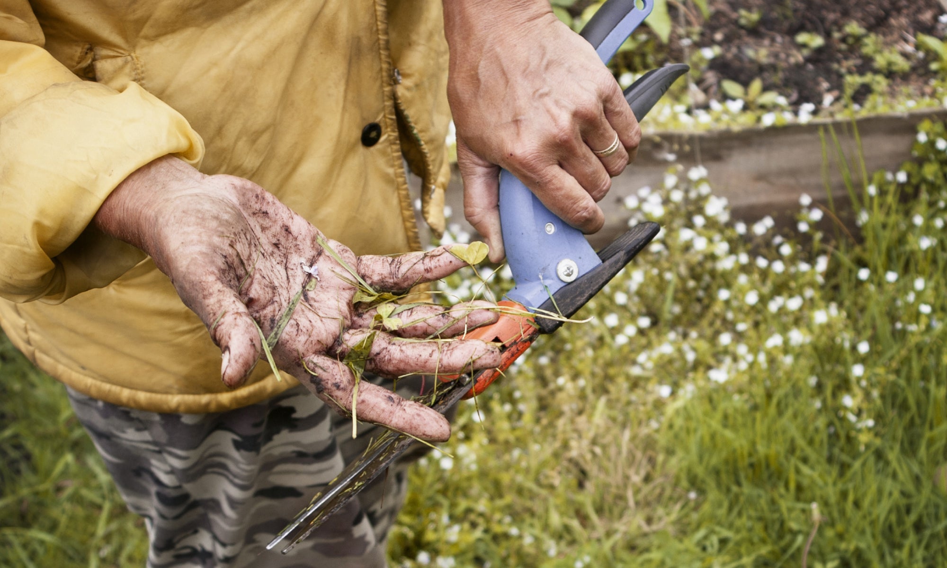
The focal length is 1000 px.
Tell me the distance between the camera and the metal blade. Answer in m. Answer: 0.440 meters
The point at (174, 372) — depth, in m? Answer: 0.483 meters
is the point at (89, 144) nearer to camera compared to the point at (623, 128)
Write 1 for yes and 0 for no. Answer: 1
